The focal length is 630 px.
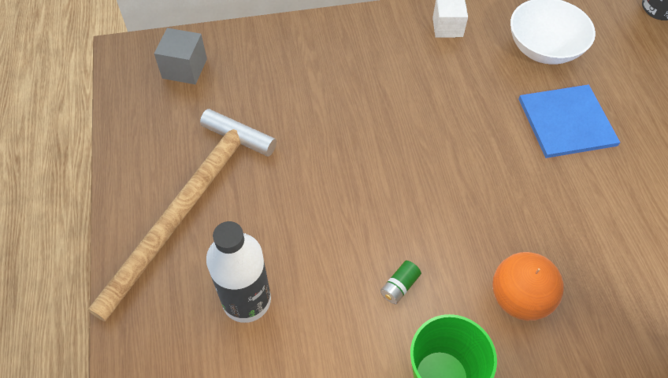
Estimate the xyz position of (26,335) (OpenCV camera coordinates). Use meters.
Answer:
(-0.816, 0.390, 1.683)

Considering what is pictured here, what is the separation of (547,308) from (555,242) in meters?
0.13

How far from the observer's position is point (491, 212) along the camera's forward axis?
0.84 metres

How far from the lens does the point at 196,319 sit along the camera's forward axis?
0.76 metres

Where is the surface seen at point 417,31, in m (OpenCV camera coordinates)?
(0.133, -0.252, 1.019)

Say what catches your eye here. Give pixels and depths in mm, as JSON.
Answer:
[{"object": "bottle", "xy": [239, 273], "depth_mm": 654}, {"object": "bowl", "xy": [551, 31], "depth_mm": 1014}, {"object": "block", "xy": [180, 56], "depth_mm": 914}, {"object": "tile", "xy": [568, 121], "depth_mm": 914}]

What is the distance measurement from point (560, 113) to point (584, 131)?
0.04m

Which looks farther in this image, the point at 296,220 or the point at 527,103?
the point at 527,103

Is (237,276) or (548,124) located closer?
(237,276)

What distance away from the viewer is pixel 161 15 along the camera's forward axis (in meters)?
1.36

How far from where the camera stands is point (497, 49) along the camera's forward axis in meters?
1.00

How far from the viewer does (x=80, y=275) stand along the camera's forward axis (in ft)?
5.83

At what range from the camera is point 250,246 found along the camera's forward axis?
2.159ft

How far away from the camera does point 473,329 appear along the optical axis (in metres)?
0.68

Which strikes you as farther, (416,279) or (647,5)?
(647,5)

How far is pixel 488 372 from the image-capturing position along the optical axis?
66.1 centimetres

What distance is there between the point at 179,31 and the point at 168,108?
11.6 cm

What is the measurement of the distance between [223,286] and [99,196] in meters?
0.28
